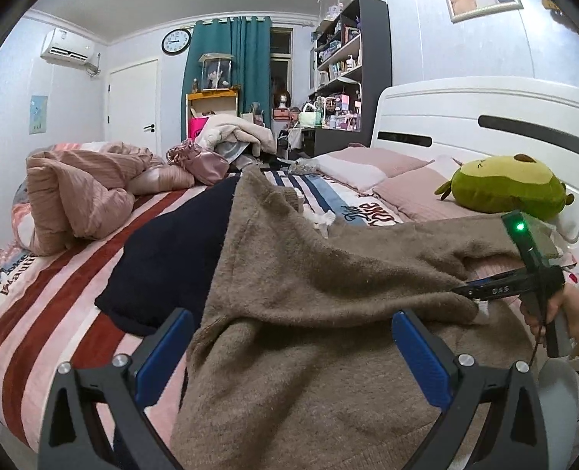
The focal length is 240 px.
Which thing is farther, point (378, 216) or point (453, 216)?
point (378, 216)

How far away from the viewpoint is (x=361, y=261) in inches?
10.06

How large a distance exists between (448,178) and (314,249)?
0.734 meters

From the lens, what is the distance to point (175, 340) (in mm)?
84

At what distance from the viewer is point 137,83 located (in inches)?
87.00

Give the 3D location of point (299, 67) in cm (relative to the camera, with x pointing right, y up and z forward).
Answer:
(12.7, 223.0, 255.8)

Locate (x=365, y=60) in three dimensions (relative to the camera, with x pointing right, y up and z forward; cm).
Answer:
(52.6, 124.6, 126.5)

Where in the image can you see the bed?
(45, 308)

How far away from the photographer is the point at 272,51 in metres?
2.457

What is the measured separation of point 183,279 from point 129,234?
39.0 centimetres

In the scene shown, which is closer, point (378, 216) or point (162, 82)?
point (378, 216)

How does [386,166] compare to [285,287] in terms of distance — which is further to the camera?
[386,166]

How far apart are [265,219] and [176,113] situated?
3.108 m

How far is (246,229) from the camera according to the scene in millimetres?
262

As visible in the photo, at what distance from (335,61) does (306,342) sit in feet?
8.182

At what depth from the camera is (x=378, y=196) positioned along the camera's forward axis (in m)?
0.843

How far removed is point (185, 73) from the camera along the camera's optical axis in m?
2.230

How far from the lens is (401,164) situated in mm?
964

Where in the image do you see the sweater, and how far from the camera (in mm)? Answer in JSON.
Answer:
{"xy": [294, 269], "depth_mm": 257}
